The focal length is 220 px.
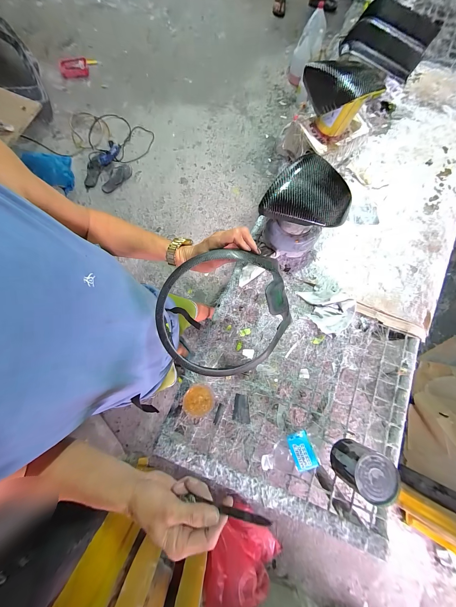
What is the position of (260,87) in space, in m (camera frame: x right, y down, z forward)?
(0.264, -1.732, 1.758)

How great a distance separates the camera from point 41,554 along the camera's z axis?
775mm

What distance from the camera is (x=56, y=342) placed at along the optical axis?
250 millimetres

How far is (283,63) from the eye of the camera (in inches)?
69.12

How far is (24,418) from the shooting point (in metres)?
0.225

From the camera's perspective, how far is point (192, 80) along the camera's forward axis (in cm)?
174.5

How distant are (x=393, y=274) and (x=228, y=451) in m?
0.730

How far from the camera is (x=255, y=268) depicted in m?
0.693

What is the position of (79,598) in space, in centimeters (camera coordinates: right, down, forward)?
(-47.3, 94.1, 70.0)

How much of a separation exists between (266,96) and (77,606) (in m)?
2.882

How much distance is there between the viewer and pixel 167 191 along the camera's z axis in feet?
5.202

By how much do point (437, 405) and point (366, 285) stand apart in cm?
102.2

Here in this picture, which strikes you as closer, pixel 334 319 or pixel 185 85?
pixel 334 319

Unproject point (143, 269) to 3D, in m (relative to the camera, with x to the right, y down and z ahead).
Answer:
(-0.562, -0.226, 1.456)

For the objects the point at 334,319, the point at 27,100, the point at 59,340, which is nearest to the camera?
the point at 59,340

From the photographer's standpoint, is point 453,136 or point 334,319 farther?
point 453,136

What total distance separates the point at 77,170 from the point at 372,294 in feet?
6.620

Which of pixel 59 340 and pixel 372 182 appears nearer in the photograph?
pixel 59 340

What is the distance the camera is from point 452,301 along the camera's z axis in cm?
128.1

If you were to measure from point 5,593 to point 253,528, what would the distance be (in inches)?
37.19

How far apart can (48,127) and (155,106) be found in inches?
31.60

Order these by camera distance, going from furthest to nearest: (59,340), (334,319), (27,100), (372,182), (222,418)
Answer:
(27,100) → (372,182) → (334,319) → (222,418) → (59,340)

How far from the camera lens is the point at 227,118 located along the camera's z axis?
1.703 m
